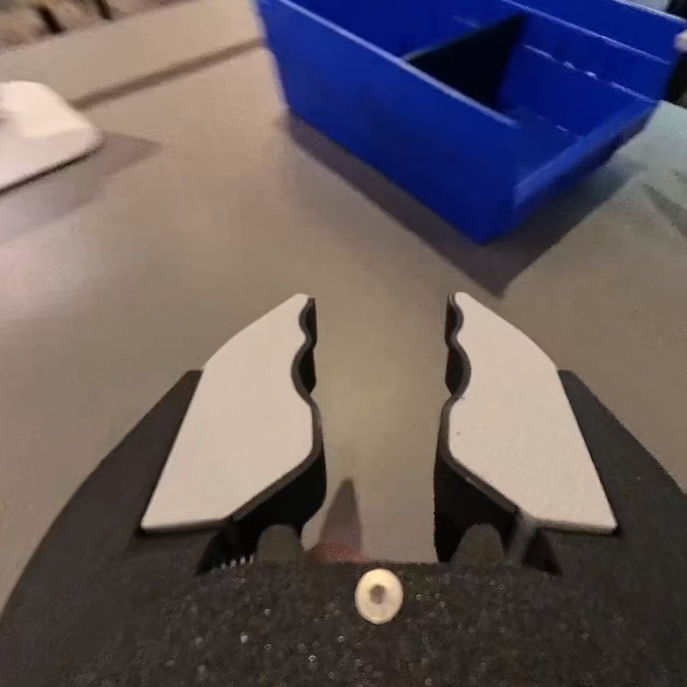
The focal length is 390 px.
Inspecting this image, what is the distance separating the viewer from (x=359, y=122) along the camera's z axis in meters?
0.31

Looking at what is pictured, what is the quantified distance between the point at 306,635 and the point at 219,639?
1.0 centimetres

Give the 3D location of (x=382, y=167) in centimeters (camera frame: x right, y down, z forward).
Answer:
(3.7, -15.4, 32.9)

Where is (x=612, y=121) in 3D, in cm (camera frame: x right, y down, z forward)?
(21.2, -17.5, 27.4)

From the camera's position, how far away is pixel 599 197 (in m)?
0.31

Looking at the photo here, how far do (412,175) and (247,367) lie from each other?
10.33 inches

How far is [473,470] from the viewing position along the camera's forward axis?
6.8cm

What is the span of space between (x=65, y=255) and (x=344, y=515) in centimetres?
27.3

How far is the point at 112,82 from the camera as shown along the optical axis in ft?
1.43

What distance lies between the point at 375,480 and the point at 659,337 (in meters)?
0.21

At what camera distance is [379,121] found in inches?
11.55

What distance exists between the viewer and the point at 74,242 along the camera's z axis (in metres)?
0.31

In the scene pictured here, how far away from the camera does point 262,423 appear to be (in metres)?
0.08

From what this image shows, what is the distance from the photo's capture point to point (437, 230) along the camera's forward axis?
0.30 m

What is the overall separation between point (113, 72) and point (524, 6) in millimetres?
434

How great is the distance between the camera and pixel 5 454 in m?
0.23

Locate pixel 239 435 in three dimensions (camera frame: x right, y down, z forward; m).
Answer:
(-0.019, 0.017, 0.079)

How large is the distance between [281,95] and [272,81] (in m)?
0.06
